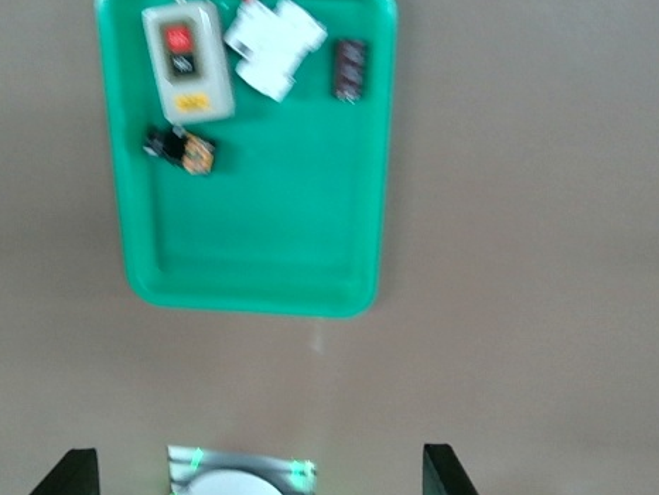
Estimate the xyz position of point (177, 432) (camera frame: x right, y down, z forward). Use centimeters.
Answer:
(-19.5, 23.6, 68.8)

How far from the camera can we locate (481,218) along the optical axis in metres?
0.558

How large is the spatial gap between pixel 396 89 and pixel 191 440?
0.495 meters

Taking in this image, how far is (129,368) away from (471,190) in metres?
0.446

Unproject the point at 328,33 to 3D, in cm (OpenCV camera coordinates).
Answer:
(-0.1, -19.2, 49.3)

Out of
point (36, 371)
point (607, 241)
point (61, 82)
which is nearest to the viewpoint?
point (61, 82)

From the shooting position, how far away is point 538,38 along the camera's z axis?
490mm

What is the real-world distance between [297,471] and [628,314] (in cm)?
43.2

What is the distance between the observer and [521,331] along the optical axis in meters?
0.607

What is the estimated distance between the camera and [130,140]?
51.8 centimetres

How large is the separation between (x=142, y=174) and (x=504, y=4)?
1.215ft

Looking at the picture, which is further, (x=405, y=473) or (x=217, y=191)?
(x=405, y=473)

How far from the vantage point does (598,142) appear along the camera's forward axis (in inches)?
20.63

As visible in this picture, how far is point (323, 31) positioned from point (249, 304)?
11.06 inches

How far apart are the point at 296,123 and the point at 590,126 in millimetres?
273

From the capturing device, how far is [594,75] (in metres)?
0.501

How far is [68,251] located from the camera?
594mm

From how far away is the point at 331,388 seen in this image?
0.649 metres

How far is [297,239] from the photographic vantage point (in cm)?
57.6

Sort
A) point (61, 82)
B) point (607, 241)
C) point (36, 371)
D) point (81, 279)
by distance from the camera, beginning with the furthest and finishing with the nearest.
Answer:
point (36, 371), point (81, 279), point (607, 241), point (61, 82)

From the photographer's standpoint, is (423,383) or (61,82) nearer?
(61,82)

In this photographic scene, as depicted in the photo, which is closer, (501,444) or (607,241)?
(607,241)

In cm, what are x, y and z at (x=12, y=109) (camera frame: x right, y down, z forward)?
(-32.1, -14.0, 53.4)
